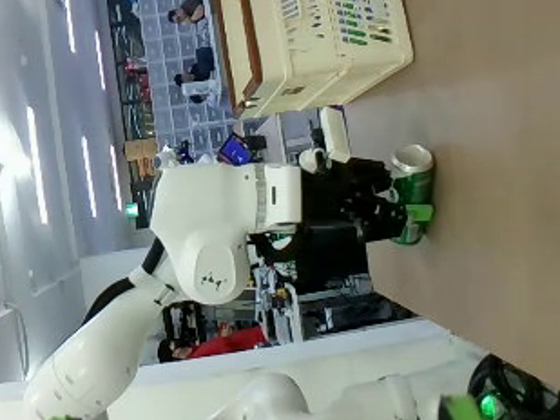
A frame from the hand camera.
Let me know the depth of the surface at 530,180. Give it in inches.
Around 22.4 inches.
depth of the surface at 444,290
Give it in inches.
Depth: 32.3 inches.
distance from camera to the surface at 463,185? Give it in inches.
Close to 28.5 inches.
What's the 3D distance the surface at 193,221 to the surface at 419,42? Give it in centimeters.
I'd say 35.5 centimeters.
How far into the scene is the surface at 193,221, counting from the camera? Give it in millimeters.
About 792 millimeters.
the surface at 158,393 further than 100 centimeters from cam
yep
